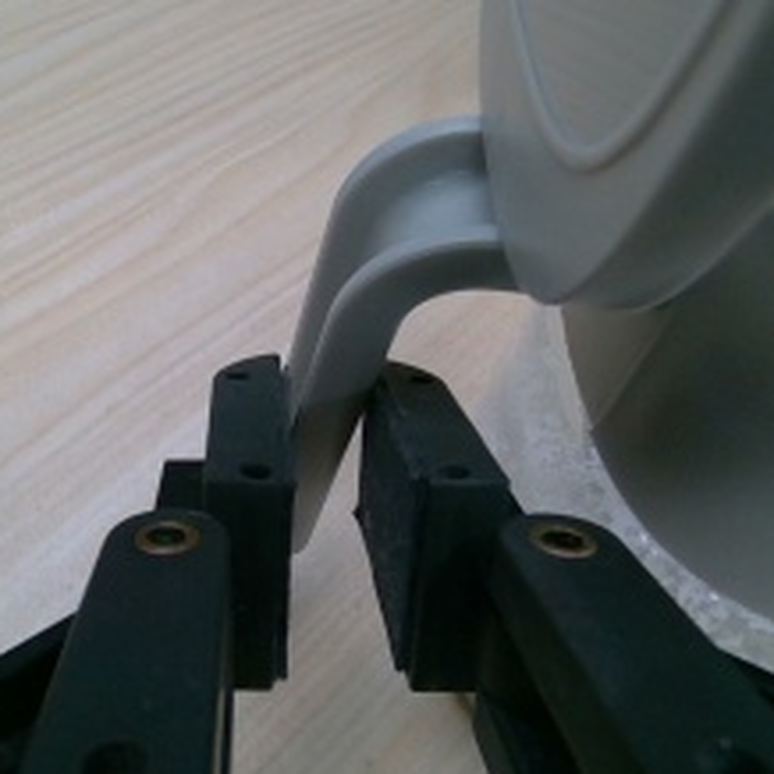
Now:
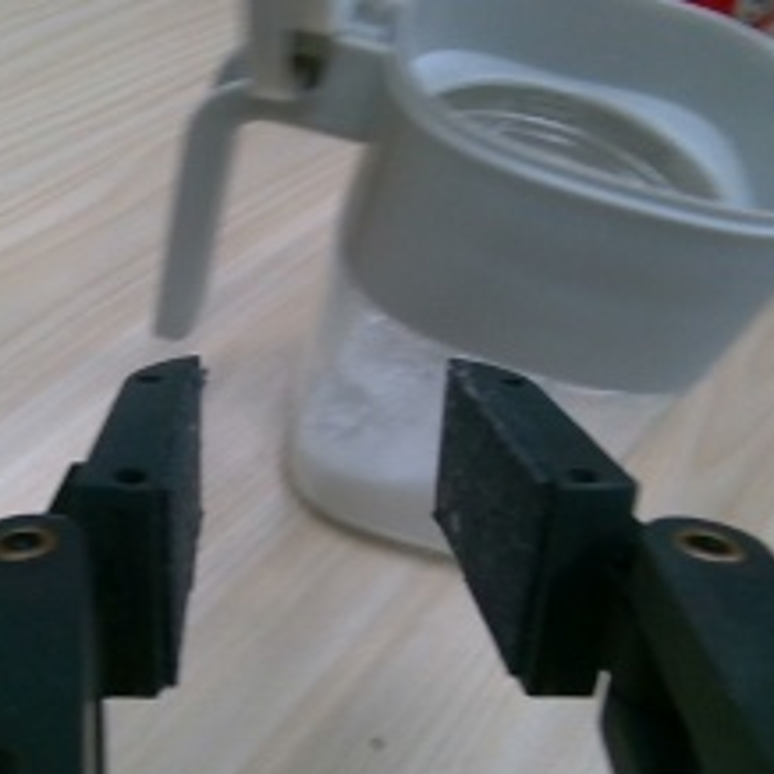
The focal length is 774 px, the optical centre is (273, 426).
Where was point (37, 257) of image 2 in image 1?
[75, 323]
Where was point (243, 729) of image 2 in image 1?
out of view
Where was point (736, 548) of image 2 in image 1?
on the gripper
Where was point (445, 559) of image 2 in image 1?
hidden
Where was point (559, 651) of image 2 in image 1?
on the gripper
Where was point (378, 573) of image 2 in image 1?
out of view
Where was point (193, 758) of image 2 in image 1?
out of view
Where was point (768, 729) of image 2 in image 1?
on the gripper
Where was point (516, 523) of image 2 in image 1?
on the gripper
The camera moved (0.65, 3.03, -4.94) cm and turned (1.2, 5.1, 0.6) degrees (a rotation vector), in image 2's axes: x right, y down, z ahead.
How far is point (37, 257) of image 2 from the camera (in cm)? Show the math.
In image 1: (75, 323)
Lens distortion: small
Corrected for the turn = (75, 323) rotated by (-1.2, -5.1, -0.6) degrees = (-1, 339)
Shift in y = 339 − 257 = 82 px
Pixels from centre = 339 − 426 = -87 px
Depth = (focal length × move down − pixels from centre × move ahead) / shift = (774 × 3.03 − (-87) × (-4.94)) / 82 = (2345.22 − 429.78) / 82 = 1915.44 / 82 = 23.4 cm
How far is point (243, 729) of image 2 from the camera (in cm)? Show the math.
In image 1: out of view, so can't triangulate
Estimated depth ≈ 15.6 cm
